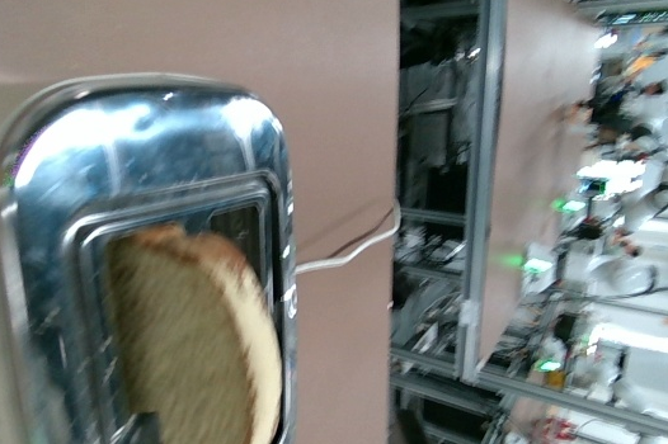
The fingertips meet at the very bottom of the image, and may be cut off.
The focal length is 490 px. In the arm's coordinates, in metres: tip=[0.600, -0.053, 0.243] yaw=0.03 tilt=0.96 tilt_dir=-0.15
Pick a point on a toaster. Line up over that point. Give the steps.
Toaster: at (142, 145)
Spot straight below the gripper: (164, 376)
Gap right in the image ≈ 0.006 m, after correcting for the viewing angle (in raw pixels, the point is left of the landing spot)
Gap up in the image ≈ 0.091 m
Image right, in the arm's axes = (cos(yaw), sin(yaw)) = (cos(0.03), sin(0.03)) = (1.000, 0.030)
Image up, in the arm's axes = (-sin(yaw), cos(yaw)) = (-0.030, 1.000)
Move = gap right × image right + gap up × image up = 0.006 × (1.000, 0.030) + 0.091 × (-0.030, 1.000) = (0.003, 0.091) m
Target = tip + move = (0.600, -0.053) + (0.003, 0.091) = (0.603, 0.038) m
Distance to move = √(0.003² + 0.091²) = 0.091 m
Lined up to begin with (within 0.02 m)? 0.091 ≥ 0.02, so no
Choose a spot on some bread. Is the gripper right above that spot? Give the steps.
Bread: at (193, 360)
Spot straight below the gripper: (164, 376)
Gap right in the image ≈ 0.005 m
Gap up in the image ≈ 0.008 m
Image right, in the arm's axes = (cos(yaw), sin(yaw)) = (cos(0.03), sin(0.03)) = (1.000, 0.030)
Image up, in the arm's axes = (-sin(yaw), cos(yaw)) = (-0.030, 1.000)
Move = gap right × image right + gap up × image up = 0.005 × (1.000, 0.030) + 0.008 × (-0.030, 1.000) = (0.005, 0.008) m
Target = tip + move = (0.600, -0.053) + (0.005, 0.008) = (0.605, -0.045) m
Distance to move = √(0.005² + 0.008²) = 0.009 m
Lined up (within 0.02 m)? 0.009 < 0.02, so yes
